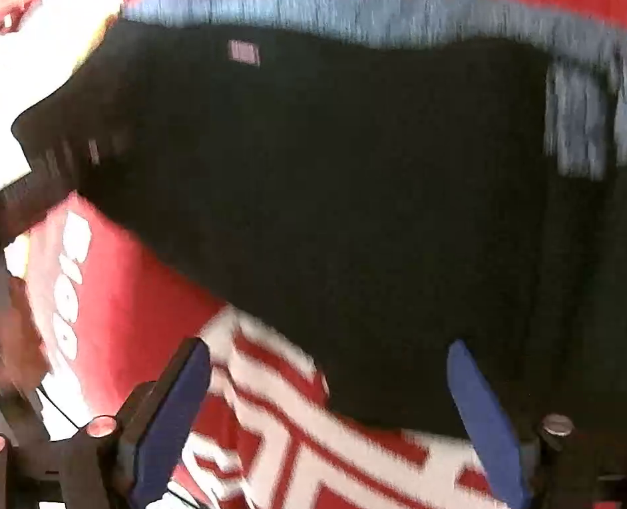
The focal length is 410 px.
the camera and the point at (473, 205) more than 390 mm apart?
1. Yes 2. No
2
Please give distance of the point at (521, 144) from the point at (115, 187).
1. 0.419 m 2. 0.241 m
2
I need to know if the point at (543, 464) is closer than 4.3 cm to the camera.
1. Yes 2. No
2
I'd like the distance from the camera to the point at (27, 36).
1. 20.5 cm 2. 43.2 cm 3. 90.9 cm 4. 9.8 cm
2
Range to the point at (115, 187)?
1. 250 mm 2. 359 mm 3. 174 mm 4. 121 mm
1
